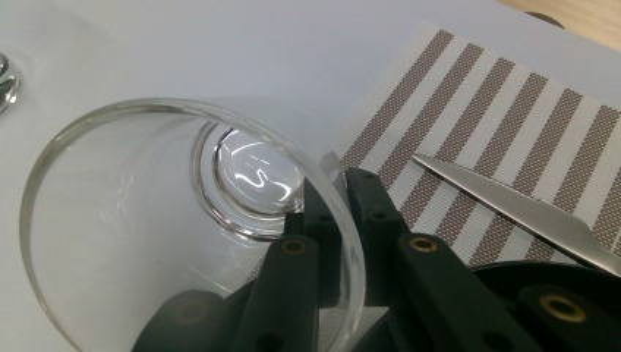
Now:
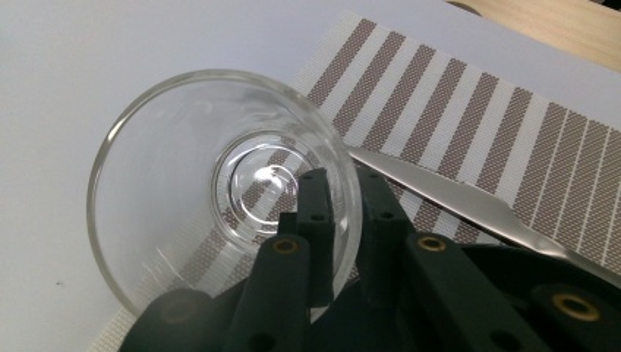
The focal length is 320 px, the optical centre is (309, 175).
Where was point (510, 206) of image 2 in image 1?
[590, 227]
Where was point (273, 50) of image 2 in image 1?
[351, 58]
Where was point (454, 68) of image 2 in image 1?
[534, 82]
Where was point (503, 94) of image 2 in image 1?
[586, 112]
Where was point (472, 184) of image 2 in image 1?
[548, 201]
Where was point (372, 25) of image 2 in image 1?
[450, 37]
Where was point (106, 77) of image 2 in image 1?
[198, 77]
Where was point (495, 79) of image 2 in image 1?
[579, 96]
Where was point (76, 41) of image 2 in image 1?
[173, 44]
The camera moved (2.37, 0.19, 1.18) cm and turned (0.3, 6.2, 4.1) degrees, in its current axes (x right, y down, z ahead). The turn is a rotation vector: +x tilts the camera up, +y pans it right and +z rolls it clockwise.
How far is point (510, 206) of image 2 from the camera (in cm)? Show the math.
In image 1: (590, 227)
Lens distortion: small
Corrected for the turn = (590, 227) rotated by (-0.3, -6.2, -4.1) degrees = (537, 207)
Parallax in x = 537 − 510 = 27 px
Pixels from centre = 537 − 309 = 228 px
Depth = (focal length × move right − pixels from centre × move ahead) ÷ parallax = (320 × 2.37 − 228 × 1.18) ÷ 27 = (758.4 − 269.04) ÷ 27 = 489.36 ÷ 27 = 18.1 cm
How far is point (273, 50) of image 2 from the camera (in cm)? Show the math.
In image 1: (351, 58)
Lens distortion: small
Corrected for the turn = (351, 58) rotated by (-0.3, -6.2, -4.1) degrees = (308, 59)
Parallax in x = 308 − 273 = 35 px
Pixels from centre = 308 − 309 = -1 px
Depth = (focal length × move right − pixels from centre × move ahead) ÷ parallax = (320 × 2.37 − (-1) × 1.18) ÷ 35 = (758.4 − (-1.18)) ÷ 35 = 759.58 ÷ 35 = 21.7 cm
